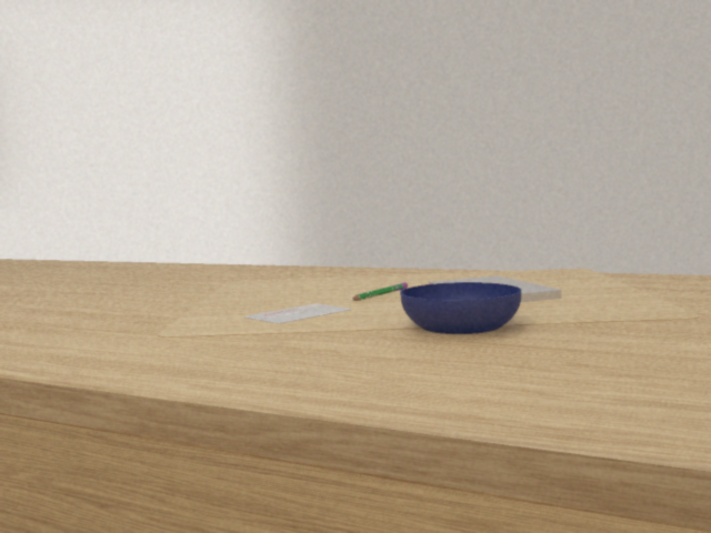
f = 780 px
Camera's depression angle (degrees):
7
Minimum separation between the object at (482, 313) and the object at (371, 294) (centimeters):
11.8
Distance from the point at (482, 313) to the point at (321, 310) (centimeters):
19.3
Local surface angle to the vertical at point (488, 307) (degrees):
8
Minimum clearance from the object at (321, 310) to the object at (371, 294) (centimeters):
2.4
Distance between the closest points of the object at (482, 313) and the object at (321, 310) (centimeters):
8.8
